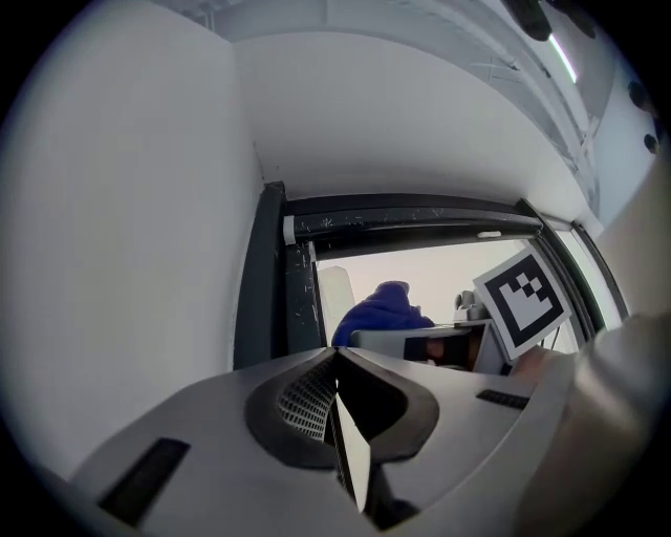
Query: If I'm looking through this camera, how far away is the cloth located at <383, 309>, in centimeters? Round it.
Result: approx. 16 centimeters
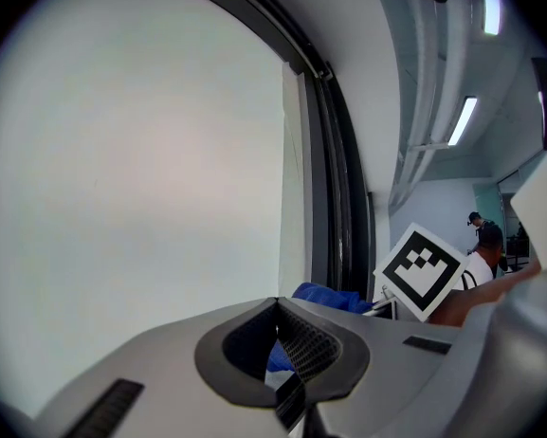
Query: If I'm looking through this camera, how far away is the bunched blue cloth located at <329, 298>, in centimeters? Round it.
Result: approx. 17 centimeters
